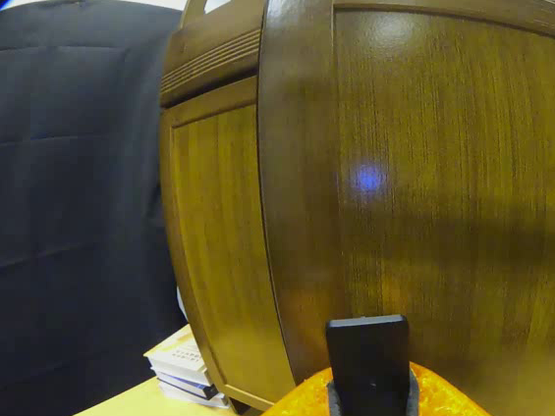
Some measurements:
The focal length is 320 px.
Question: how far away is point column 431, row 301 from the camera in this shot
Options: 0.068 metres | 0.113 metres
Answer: 0.113 metres

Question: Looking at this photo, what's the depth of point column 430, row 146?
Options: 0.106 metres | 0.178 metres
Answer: 0.106 metres

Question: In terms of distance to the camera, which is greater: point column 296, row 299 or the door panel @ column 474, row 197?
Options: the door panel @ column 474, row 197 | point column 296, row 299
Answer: point column 296, row 299

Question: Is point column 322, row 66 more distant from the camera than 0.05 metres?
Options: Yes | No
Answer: Yes

